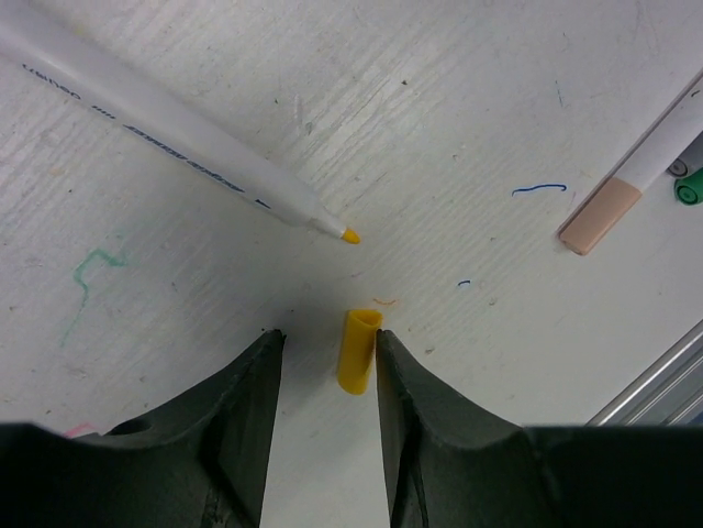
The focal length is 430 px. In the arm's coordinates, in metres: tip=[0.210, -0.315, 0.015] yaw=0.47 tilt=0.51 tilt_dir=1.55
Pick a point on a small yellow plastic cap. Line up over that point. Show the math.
Small yellow plastic cap: pixel (363, 323)
Going straight down, the gripper lands at: (330, 327)
Error right in the image ≈ 0.010 m
Error up in the image ≈ 0.004 m
Image right, in the arm's axes = (cos(yaw), sin(yaw)) = (cos(0.47), sin(0.47)) = (0.892, 0.453)
Image up, in the arm's axes = (-sin(yaw), cos(yaw)) = (-0.453, 0.892)
Move = error right × image right + error up × image up = 0.010 × (0.892, 0.453) + 0.004 × (-0.453, 0.892) = (0.007, 0.008) m
Goal = tip + move = (0.210, -0.315) + (0.007, 0.008) = (0.217, -0.307) m
Length of the move = √(0.007² + 0.008²) = 0.011 m
Already lined up (within 0.02 m)? 0.011 < 0.02, so yes
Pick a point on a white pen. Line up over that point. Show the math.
White pen: pixel (47, 50)
Going straight down, the gripper lands at: (330, 327)
Error right in the image ≈ -0.066 m
Error up in the image ≈ 0.087 m
Image right, in the arm's axes = (cos(yaw), sin(yaw)) = (cos(0.47), sin(0.47)) = (0.892, 0.453)
Image up, in the arm's axes = (-sin(yaw), cos(yaw)) = (-0.453, 0.892)
Move = error right × image right + error up × image up = -0.066 × (0.892, 0.453) + 0.087 × (-0.453, 0.892) = (-0.098, 0.048) m
Goal = tip + move = (0.210, -0.315) + (-0.098, 0.048) = (0.112, -0.267) m
Length of the move = √((-0.098)² + 0.048²) = 0.109 m
Already lined up (within 0.02 m)? 0.109 ≥ 0.02, so no
